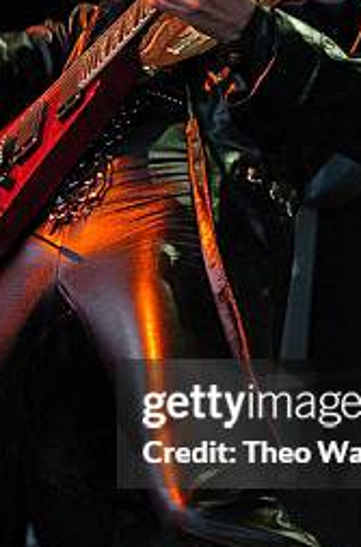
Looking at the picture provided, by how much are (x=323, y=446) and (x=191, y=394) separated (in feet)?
10.0

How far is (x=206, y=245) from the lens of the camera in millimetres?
2387

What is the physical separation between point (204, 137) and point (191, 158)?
4 centimetres

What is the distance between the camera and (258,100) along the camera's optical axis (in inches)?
86.0

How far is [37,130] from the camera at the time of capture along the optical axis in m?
2.62

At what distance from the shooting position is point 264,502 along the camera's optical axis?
91.4 inches

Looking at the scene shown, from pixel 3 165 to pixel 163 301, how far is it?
0.41 meters

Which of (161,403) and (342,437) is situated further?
(342,437)

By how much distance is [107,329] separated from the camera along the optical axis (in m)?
2.45

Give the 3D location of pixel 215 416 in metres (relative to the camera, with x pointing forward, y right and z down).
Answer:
(2.36, 0.05, 0.20)

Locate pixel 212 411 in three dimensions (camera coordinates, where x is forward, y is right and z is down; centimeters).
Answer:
(236, 5, 19)

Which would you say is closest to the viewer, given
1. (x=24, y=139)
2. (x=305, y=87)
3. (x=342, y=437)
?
(x=305, y=87)

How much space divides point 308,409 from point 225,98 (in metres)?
2.34

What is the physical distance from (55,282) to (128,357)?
0.21m

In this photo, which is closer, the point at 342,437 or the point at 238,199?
the point at 238,199

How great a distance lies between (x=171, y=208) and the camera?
248 centimetres

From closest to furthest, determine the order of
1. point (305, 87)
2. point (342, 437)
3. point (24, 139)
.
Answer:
point (305, 87), point (24, 139), point (342, 437)

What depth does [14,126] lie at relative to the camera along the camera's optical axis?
2701 millimetres

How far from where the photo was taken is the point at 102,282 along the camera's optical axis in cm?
247

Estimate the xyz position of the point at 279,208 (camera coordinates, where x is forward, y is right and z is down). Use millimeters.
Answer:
(2468, 147, -96)

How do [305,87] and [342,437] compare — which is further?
[342,437]

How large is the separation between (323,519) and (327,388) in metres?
0.98

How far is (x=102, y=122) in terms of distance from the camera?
8.33 feet
